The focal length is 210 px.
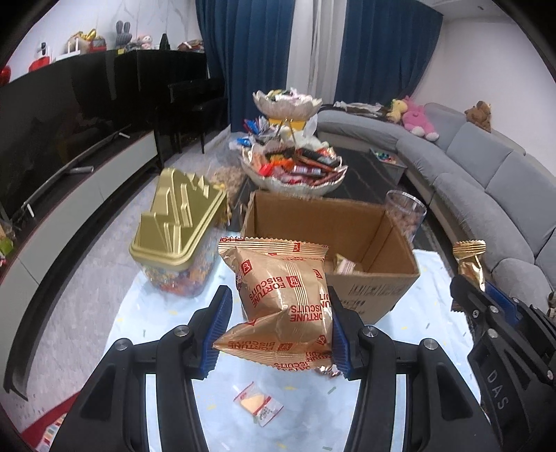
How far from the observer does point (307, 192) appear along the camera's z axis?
0.47 metres

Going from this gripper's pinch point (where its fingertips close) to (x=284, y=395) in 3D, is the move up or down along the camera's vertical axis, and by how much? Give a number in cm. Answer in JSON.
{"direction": "down", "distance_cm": 19.2}

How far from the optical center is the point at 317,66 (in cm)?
181.1

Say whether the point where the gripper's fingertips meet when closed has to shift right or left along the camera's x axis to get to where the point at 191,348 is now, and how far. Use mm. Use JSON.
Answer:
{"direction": "left", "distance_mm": 31}

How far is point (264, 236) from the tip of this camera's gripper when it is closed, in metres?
0.26

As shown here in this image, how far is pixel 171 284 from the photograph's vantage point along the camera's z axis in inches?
13.10

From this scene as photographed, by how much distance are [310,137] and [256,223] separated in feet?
1.82

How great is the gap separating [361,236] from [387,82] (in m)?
2.66

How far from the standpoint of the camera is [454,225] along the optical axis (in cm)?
87.9

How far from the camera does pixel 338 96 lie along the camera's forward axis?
2.08 metres

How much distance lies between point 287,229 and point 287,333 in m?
0.30

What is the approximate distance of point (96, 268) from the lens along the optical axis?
83.4 cm

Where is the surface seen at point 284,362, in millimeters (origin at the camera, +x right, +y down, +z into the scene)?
(4, 54, 81)

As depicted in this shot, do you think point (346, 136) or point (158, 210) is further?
point (346, 136)

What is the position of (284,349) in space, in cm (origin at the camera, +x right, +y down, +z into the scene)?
(0.4, 4.9, 8.4)

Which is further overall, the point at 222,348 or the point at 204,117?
the point at 204,117

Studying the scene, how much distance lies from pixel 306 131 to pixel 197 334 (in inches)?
32.54

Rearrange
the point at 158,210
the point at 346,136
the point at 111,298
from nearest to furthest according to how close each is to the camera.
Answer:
the point at 158,210
the point at 111,298
the point at 346,136

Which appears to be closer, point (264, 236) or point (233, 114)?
point (264, 236)

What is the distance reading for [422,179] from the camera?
1.23 m

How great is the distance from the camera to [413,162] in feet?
4.22

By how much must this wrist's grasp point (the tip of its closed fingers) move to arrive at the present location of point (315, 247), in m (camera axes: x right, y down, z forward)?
(0.025, -0.028, 0.002)

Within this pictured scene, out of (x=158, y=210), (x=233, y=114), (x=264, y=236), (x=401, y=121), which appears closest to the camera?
(x=158, y=210)

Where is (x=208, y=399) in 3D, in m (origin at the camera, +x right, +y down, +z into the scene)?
(-0.096, 0.232, 0.228)

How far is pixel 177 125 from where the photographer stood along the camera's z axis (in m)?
1.64

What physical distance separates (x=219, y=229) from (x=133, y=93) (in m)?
1.64

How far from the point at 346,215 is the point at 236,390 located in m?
0.33
